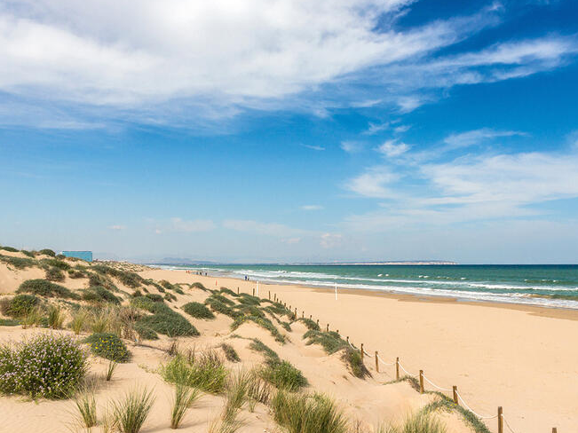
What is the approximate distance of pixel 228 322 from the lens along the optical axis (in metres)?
20.5

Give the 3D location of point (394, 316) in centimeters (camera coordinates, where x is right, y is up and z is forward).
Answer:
(782, -745, 2865)

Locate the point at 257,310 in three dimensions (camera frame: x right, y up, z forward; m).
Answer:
(-1.80, -5.49, 22.54)

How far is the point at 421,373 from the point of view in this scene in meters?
10.7

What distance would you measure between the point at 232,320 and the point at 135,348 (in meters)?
11.2

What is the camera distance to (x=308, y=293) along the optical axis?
48.0m

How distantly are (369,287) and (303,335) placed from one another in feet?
144

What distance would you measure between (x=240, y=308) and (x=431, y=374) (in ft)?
40.2

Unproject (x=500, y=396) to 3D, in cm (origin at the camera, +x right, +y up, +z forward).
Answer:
(694, -593, 1268)

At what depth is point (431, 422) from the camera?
6.05m

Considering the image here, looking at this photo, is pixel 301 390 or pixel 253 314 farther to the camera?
pixel 253 314

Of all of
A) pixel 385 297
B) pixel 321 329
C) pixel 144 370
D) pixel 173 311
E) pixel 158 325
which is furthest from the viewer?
pixel 385 297

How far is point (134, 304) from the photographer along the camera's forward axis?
17528 millimetres

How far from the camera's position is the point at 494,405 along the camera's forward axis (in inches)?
467

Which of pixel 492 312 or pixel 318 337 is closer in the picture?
pixel 318 337

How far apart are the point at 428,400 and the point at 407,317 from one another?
1906cm

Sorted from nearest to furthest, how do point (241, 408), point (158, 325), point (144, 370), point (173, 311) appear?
point (241, 408), point (144, 370), point (158, 325), point (173, 311)

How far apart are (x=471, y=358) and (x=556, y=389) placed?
393 cm

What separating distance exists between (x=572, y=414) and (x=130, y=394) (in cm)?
1229

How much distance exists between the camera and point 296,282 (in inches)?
2865

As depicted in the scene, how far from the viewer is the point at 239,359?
426 inches

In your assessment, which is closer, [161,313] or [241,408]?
[241,408]

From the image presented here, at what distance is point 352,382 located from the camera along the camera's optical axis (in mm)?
12135
